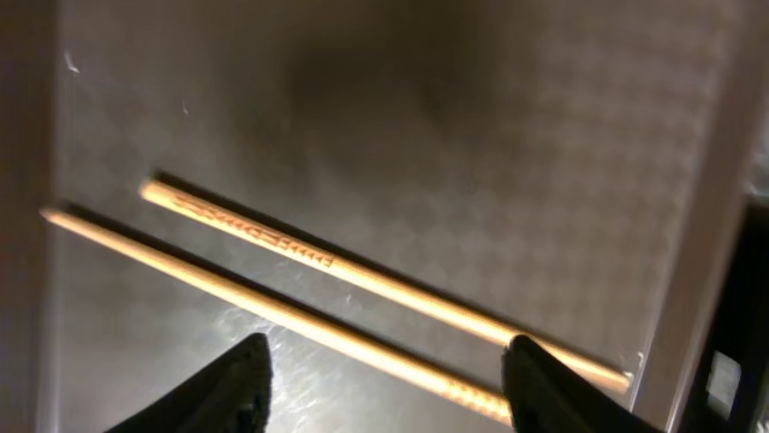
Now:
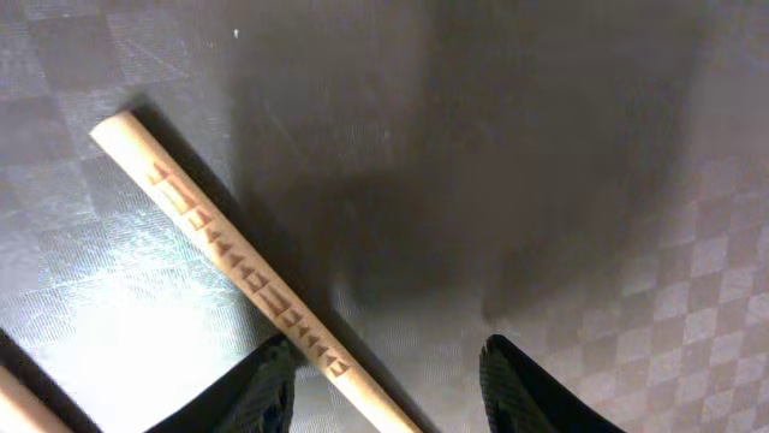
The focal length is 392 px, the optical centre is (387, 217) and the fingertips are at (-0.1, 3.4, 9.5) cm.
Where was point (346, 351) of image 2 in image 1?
[330, 253]
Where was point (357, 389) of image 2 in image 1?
[344, 269]
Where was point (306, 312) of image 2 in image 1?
[293, 238]
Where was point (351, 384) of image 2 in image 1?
[339, 268]
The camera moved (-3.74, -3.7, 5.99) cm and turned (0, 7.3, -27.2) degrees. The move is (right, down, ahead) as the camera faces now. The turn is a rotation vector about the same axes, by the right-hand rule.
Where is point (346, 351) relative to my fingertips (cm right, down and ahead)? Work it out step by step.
Same point in image 1: (330, 253)
Lens distortion: small
With the camera's turn undone = (330, 253) rotated by (0, -7.3, 27.2) degrees = (269, 211)
Disparity in y = 211 - 351 = -140 px
Pixels from centre = 211 - 217 = -6 px
Depth = (focal length * move down - pixels from centre * move ahead) / disparity = (392 * (-3.7) - (-6) * 5.99) / (-140) = (-1450.4 - (-35.94)) / (-140) = -1414.46 / (-140) = 10.1 cm
Right of the camera = (x - centre x) * depth / focal length = (346 - 387) * 10.1 / 392 = -1.1 cm
Down from the camera = (y - centre y) * depth / focal length = (351 - 217) * 10.1 / 392 = 3.5 cm
Offset = (right, down, depth) - fingertips = (-1.1, 3.5, 10.1) - (-0.1, 3.4, 9.5) = (-1.0, 0.1, 0.6) cm
Between the fingers? yes
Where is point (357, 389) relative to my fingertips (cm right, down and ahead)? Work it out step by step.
Same point in image 1: (344, 269)
Lens distortion: small
With the camera's turn undone = (344, 269) rotated by (0, -7.3, 27.2) degrees = (275, 232)
Disparity in y = 232 - 389 = -157 px
Pixels from centre = 232 - 217 = 15 px
Depth = (focal length * move down - pixels from centre * move ahead) / disparity = (392 * (-3.7) - 15 * 5.99) / (-157) = (-1450.4 - 89.85) / (-157) = -1540.25 / (-157) = 9.8 cm
Right of the camera = (x - centre x) * depth / focal length = (357 - 387) * 9.8 / 392 = -0.8 cm
Down from the camera = (y - centre y) * depth / focal length = (389 - 217) * 9.8 / 392 = 4.3 cm
Offset = (right, down, depth) - fingertips = (-0.8, 4.3, 9.8) - (-0.1, 3.4, 9.5) = (-0.7, 0.9, 0.3) cm
Between the fingers? yes
